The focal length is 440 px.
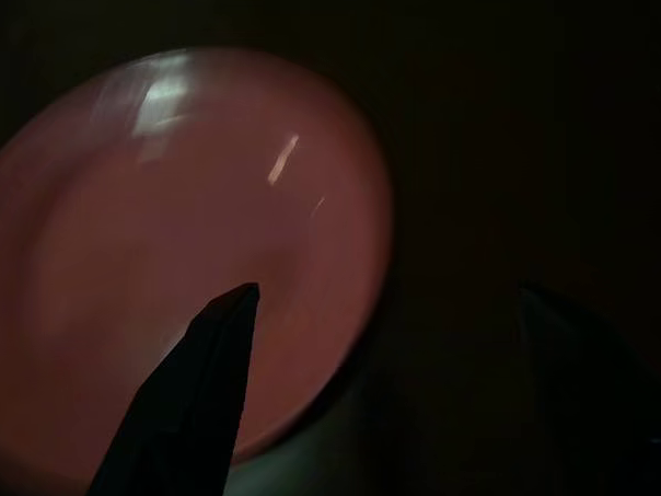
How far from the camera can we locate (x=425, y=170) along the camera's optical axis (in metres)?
0.197

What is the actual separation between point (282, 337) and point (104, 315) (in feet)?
0.259

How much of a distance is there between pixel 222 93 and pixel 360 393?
0.161 metres

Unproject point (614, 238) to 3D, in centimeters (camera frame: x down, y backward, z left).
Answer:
(-0.4, -17.3, -11.3)

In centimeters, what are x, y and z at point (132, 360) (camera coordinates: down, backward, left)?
(4.4, -17.5, 7.7)

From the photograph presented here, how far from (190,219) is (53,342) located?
0.075m

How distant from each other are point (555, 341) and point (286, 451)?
0.104 meters

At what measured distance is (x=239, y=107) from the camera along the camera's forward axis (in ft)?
0.725

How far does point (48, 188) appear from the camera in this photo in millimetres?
216

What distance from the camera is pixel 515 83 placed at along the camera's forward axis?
0.709 feet

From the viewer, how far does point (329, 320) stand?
0.167 metres

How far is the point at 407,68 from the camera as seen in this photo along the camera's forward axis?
8.90 inches

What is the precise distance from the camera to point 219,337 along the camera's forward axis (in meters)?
0.081

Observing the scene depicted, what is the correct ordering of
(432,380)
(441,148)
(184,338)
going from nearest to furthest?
(184,338)
(432,380)
(441,148)

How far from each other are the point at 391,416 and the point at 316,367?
3.1 cm

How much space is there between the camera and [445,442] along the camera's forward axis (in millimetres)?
149

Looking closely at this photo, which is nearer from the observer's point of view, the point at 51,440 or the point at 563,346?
the point at 563,346

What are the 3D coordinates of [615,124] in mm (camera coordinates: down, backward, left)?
(-56, -198, -130)

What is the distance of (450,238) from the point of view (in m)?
0.181

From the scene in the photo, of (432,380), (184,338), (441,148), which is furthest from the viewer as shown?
(441,148)

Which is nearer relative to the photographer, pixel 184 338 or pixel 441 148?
pixel 184 338

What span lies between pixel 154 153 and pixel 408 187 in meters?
0.127
